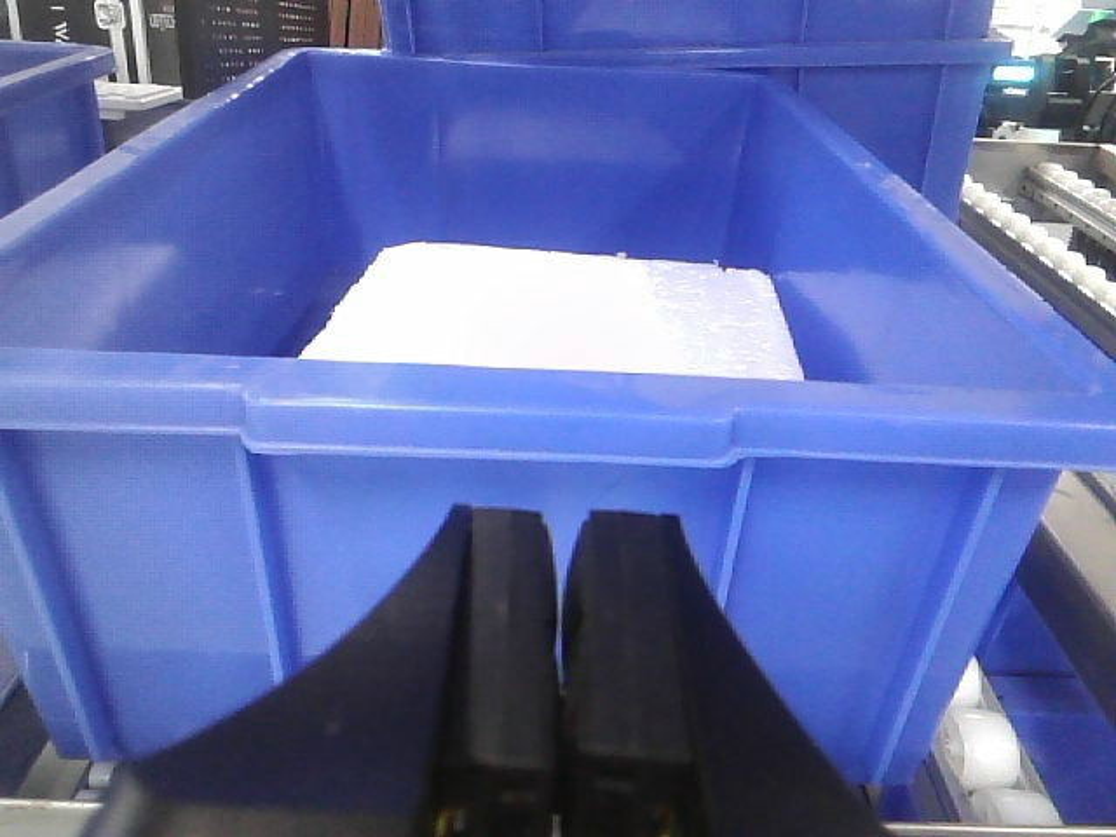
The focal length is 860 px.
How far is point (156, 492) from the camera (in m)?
0.246
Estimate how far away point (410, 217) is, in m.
0.672
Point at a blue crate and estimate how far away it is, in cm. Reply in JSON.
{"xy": [522, 473], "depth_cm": 23.9}
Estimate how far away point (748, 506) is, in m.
0.247
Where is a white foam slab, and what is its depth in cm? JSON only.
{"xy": [558, 311], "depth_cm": 48.6}
